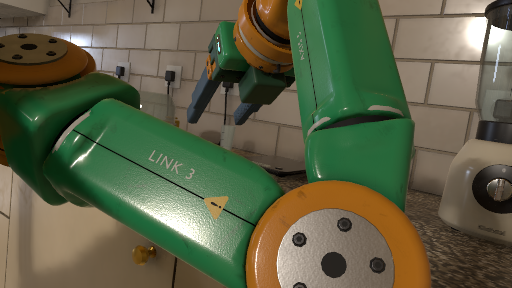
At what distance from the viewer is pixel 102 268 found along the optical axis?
688 mm

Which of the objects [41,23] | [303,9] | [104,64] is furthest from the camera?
[41,23]

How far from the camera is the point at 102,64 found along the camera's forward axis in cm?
169.5

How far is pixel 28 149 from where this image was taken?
0.656 feet

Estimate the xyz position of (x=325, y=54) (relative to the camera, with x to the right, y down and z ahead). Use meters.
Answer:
(0.036, -0.047, 0.194)

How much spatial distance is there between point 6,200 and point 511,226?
107.8cm

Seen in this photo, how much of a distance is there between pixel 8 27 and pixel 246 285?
2.750m

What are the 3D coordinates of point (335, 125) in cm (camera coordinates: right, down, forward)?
(3.9, -0.9, 18.1)

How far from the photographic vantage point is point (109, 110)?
0.201 meters

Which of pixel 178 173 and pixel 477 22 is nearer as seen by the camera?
pixel 178 173

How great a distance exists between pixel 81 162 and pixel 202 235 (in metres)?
0.078

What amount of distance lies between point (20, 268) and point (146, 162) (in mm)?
922

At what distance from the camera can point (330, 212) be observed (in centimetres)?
15.0

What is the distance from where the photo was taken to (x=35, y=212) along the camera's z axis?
84.6 centimetres

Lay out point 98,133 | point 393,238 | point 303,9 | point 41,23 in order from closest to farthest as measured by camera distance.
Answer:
point 393,238 → point 98,133 → point 303,9 → point 41,23

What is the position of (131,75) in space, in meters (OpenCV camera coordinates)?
(-0.526, -0.289, 1.569)

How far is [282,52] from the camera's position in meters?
0.288

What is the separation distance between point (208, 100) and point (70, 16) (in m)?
1.810

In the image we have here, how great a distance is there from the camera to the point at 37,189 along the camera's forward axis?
0.218 metres

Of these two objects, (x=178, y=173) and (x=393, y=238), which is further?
(x=178, y=173)

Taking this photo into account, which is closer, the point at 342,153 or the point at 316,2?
the point at 342,153

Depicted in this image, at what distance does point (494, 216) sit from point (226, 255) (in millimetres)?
533

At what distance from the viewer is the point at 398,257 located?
139mm
